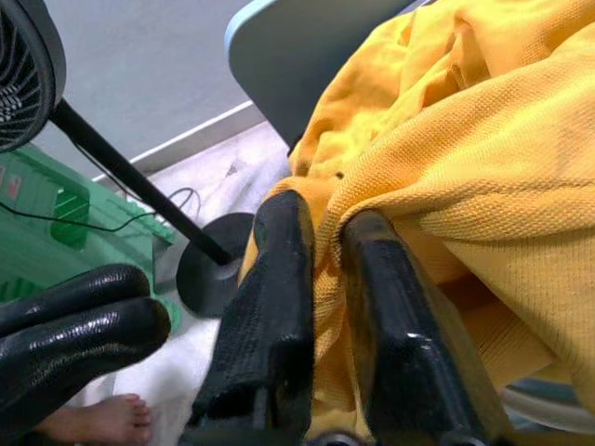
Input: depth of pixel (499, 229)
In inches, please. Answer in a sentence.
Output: I'd say 3.2in.
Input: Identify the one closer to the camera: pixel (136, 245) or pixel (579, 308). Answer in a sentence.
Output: I'd say pixel (579, 308).
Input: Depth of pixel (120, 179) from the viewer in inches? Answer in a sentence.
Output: I'd say 28.1in.
